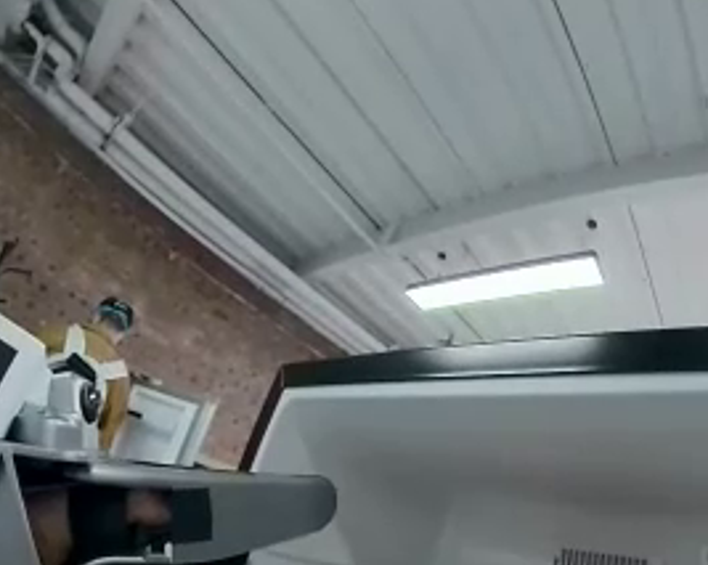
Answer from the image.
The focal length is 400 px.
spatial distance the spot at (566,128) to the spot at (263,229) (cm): 231
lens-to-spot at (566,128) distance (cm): 163
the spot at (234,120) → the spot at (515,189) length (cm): 168
